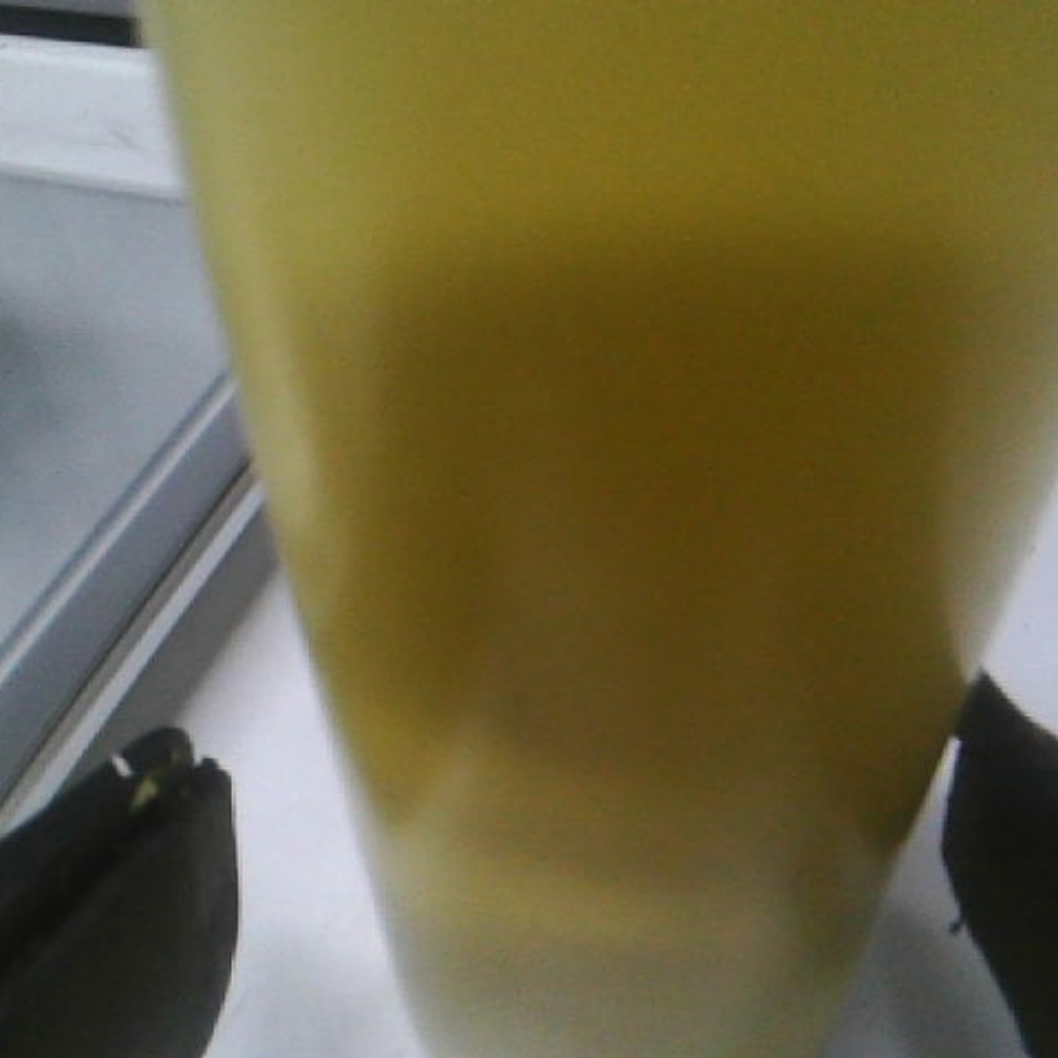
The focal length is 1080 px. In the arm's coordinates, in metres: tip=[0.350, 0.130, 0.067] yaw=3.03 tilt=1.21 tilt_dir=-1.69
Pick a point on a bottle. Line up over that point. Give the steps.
Bottle: pixel (635, 441)
Spot straight below the gripper: (593, 1026)
Error right in the image ~ 0.003 m
Error up in the image ~ -0.016 m, ignoring height (the point only appears above the landing spot because of the viewpoint)
Image right, in the arm's axes = (cos(yaw), sin(yaw)) = (cos(3.03), sin(3.03)) = (-0.994, 0.111)
Image up, in the arm's axes = (-sin(yaw), cos(yaw)) = (-0.111, -0.994)
Move = error right * image right + error up * image up = 0.003 * (-0.994, 0.111) + (-0.016) * (-0.111, -0.994) = (-0.001, 0.016) m
Goal = tip + move = (0.350, 0.130) + (-0.001, 0.016) = (0.349, 0.146) m
Distance to move = sqrt((-0.001)**2 + 0.016**2) = 0.016 m
Lined up to begin with (within 0.02 m)? 0.016 < 0.02, so yes
